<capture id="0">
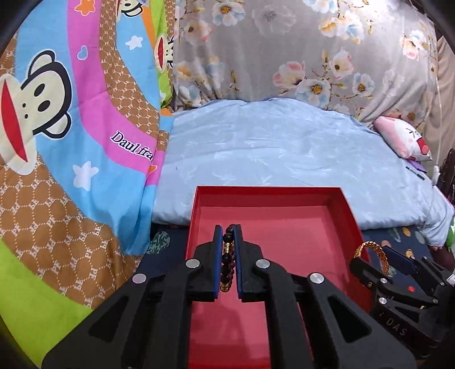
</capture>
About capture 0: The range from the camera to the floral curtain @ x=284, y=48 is 65 centimeters.
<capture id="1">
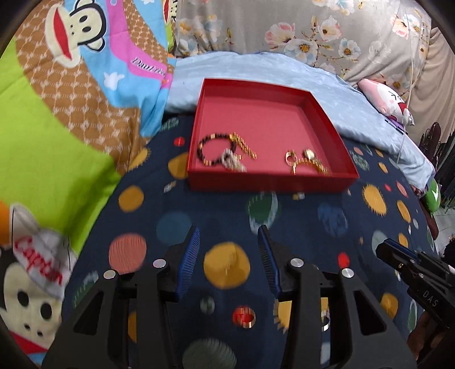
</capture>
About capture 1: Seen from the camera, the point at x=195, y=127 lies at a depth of 23 centimeters.
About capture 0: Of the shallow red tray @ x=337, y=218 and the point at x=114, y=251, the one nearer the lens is the point at x=114, y=251.
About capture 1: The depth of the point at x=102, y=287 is 5 centimeters.
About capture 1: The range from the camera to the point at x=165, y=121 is 35 centimeters.
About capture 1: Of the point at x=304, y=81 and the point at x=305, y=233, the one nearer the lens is the point at x=305, y=233.
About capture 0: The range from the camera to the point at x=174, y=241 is 27 centimeters.
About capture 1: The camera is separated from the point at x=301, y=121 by 33 centimeters.
